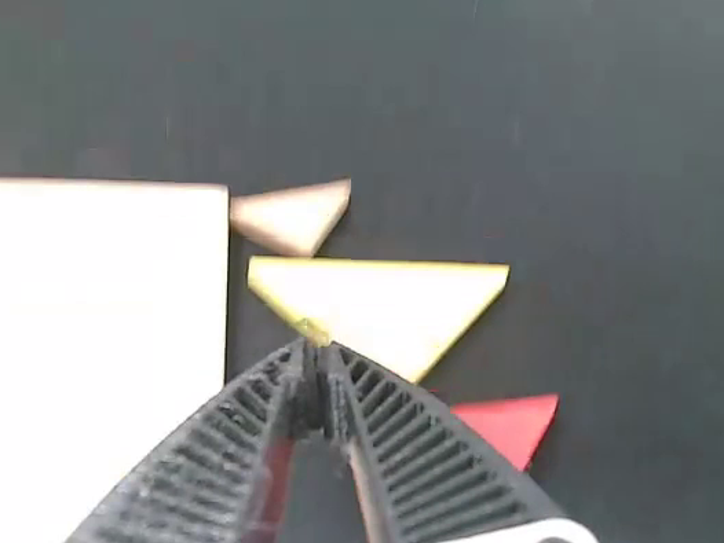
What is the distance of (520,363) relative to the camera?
23.4cm

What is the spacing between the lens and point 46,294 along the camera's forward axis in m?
0.220

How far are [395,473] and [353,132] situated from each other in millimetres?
215

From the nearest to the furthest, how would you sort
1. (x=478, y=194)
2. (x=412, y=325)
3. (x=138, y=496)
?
(x=138, y=496)
(x=412, y=325)
(x=478, y=194)

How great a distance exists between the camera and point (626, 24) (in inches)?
14.76

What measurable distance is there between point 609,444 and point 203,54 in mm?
250

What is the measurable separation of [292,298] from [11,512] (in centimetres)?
10.8

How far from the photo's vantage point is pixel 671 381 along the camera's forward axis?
0.239 m

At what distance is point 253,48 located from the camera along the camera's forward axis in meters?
0.314

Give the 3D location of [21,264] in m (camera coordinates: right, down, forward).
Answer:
(-0.122, -0.002, 0.226)

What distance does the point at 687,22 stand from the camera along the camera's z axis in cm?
38.7

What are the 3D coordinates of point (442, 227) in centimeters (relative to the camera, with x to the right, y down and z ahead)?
(3.4, -1.9, 26.7)

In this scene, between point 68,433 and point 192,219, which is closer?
point 68,433

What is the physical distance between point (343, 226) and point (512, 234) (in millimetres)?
74

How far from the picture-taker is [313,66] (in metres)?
0.311

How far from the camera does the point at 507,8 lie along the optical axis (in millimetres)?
368

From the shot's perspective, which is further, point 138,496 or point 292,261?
point 292,261

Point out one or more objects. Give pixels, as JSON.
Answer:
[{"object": "yellow triangle", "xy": [387, 303]}]
